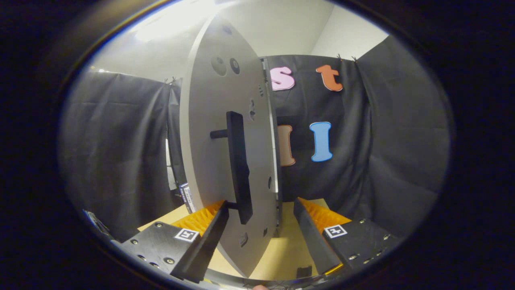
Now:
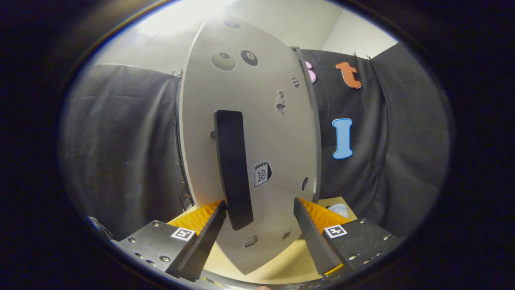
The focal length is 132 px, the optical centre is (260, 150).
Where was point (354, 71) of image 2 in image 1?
[335, 73]
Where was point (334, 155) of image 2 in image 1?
[313, 158]
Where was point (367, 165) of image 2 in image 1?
[348, 168]
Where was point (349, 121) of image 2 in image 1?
[327, 124]
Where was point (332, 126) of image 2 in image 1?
[310, 129]
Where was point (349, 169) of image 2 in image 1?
[329, 172]
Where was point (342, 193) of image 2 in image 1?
[323, 195]
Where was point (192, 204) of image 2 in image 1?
[183, 203]
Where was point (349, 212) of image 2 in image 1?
hidden
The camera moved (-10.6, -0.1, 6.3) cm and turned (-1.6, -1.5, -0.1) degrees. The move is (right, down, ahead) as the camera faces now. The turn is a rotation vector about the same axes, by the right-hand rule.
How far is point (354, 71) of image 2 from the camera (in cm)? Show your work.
Match in image 1: (335, 73)
Lens distortion: too large to triangulate
Depth ≈ 59.4 cm
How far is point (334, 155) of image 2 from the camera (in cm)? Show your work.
Match in image 1: (313, 158)
Lens distortion: too large to triangulate
Depth ≈ 73.9 cm
